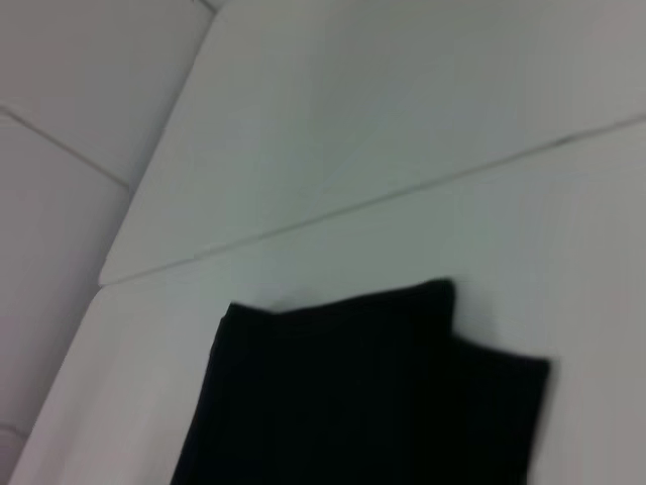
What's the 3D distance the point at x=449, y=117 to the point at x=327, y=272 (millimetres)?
157 mm
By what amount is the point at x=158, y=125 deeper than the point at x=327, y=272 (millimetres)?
544 mm
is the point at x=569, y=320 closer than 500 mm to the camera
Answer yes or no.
yes
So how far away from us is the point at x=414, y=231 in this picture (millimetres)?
446 mm
